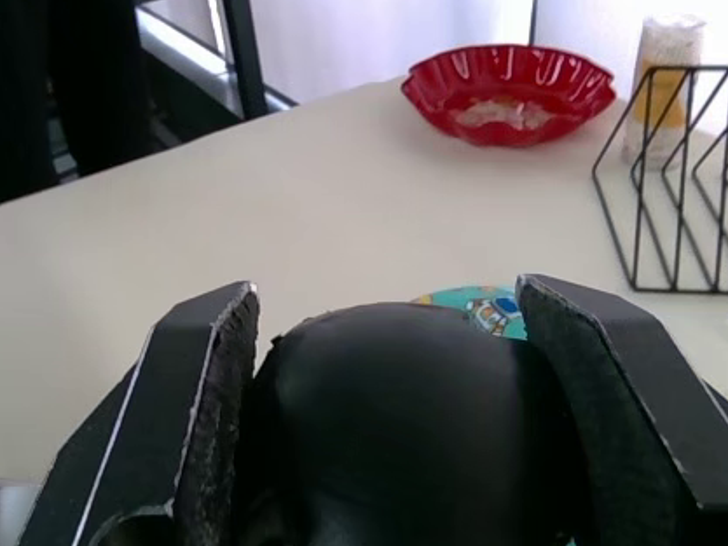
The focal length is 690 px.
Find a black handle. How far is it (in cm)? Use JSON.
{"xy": [400, 456], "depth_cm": 6.9}
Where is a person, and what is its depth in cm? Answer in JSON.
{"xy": [7, 4], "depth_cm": 93.3}
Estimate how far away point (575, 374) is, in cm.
7.7
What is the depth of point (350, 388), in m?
0.075
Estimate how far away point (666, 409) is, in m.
0.063
